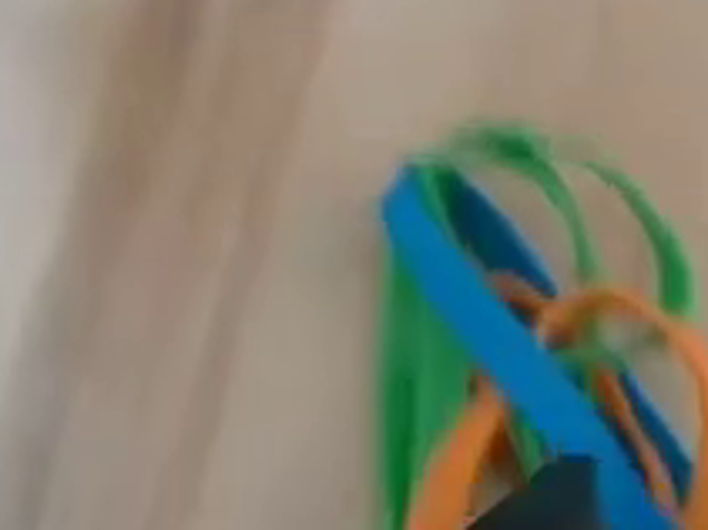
**The point at column 454, row 249 is how far from the camera in centimeters?**
Approximately 12.4 cm

**The point at column 595, row 243 is how far from the camera in centimeters?**
Approximately 14.9 cm

**The point at column 672, row 410 is how far from the camera in centimeters?**
Approximately 13.9 cm

**The point at column 441, row 259 is how far from the camera in centimeters?**
Approximately 12.4 cm

**The point at column 649, row 514 is how far from the camera in centimeters?**
Approximately 11.0 cm

**The point at column 548, row 327 is how far from the camera in centimeters?**
Approximately 12.4 cm

**Please report the distance between the lens and the point at column 249, row 236. Give it in centimeters.**
Approximately 14.1 cm

**What distance is there between the point at column 249, row 236 and the point at column 672, row 410 in centimeters?**
Approximately 5.8 cm

